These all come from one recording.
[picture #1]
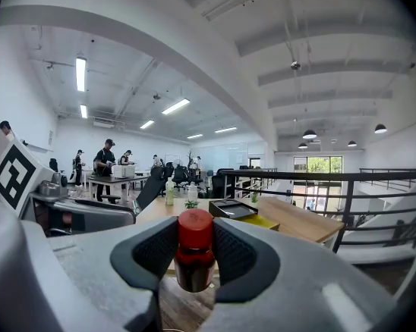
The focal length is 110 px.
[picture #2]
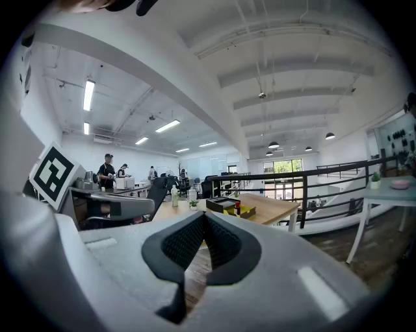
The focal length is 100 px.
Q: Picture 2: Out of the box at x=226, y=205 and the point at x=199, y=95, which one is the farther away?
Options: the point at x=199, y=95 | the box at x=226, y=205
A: the point at x=199, y=95
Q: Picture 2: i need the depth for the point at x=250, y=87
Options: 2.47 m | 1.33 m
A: 2.47 m
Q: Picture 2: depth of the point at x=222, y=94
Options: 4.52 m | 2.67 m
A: 2.67 m
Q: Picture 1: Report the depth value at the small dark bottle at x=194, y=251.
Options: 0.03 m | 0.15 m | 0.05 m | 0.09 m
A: 0.09 m
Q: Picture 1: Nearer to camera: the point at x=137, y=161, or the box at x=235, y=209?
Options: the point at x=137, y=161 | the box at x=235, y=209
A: the box at x=235, y=209
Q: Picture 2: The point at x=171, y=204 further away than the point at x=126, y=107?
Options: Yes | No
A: No
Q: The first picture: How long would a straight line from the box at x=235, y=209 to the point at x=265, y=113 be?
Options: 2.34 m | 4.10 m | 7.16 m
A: 4.10 m
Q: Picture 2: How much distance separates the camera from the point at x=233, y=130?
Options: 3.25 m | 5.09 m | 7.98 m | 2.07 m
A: 3.25 m
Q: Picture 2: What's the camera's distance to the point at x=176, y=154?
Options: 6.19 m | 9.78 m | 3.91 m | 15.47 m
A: 6.19 m
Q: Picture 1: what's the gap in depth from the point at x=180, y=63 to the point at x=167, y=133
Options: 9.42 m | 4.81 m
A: 4.81 m
